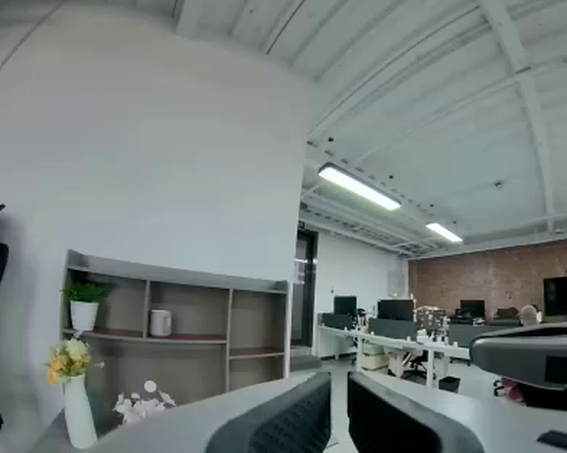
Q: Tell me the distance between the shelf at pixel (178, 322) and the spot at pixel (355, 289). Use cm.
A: The distance is about 436.5 cm.
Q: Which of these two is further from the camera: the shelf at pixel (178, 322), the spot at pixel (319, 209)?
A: Looks like the spot at pixel (319, 209).
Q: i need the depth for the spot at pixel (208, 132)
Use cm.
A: Depth: 111.5 cm.
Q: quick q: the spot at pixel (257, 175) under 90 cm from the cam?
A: No.
